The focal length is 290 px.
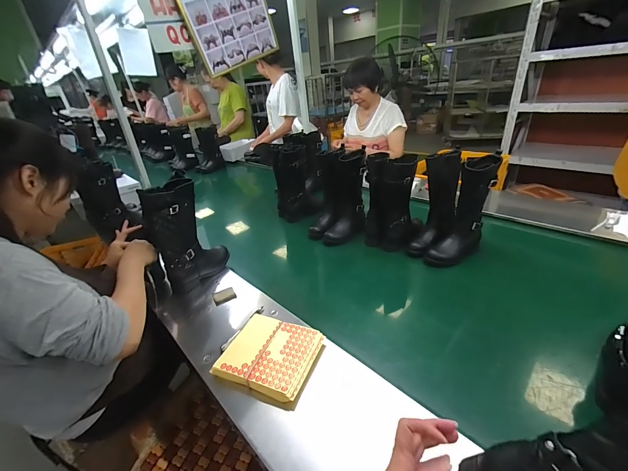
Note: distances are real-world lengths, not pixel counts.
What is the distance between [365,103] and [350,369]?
4.576 ft

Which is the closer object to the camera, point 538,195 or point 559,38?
point 538,195

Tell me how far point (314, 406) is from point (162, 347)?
0.469 meters

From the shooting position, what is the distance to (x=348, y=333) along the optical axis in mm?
655

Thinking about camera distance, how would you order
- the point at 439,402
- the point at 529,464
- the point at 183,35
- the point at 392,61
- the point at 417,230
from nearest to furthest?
1. the point at 529,464
2. the point at 439,402
3. the point at 417,230
4. the point at 183,35
5. the point at 392,61

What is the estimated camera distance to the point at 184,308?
86.7 centimetres

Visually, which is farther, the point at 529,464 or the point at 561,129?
the point at 561,129

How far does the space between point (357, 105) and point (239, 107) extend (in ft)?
4.805

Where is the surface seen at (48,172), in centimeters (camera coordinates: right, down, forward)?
(-58.7, -14.0, 63.2)

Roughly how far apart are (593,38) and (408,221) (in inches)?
82.25

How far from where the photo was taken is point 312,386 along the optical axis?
0.576 metres

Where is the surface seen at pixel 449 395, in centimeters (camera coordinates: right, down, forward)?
(26.4, 31.1, 55.7)

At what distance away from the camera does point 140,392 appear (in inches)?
29.27

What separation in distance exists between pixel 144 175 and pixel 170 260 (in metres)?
0.576

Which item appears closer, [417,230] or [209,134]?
[417,230]

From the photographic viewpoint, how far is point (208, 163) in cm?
220.1

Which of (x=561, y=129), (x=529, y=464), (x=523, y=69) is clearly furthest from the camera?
(x=561, y=129)

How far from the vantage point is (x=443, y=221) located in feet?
2.987

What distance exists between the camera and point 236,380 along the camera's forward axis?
54.9cm

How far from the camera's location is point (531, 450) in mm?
271

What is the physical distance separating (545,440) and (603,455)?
0.145 feet

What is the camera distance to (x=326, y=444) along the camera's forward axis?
483 millimetres

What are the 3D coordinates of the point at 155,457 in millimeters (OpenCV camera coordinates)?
(-383, 535, 689)
